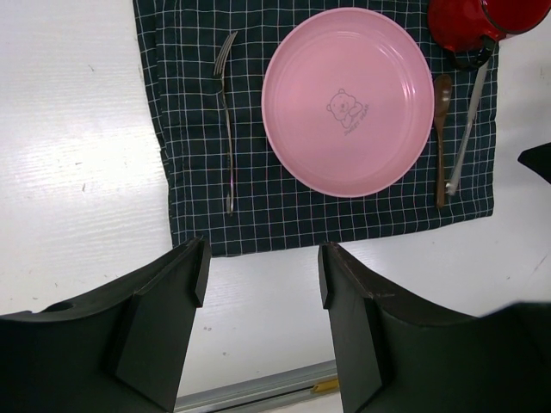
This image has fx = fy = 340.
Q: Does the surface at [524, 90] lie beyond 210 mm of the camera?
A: yep
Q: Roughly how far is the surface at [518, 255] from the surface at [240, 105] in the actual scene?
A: ~441 mm
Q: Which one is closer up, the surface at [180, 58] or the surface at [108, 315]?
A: the surface at [108, 315]
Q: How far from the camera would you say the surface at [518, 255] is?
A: ~480 mm
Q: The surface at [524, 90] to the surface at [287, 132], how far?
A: ~324 mm
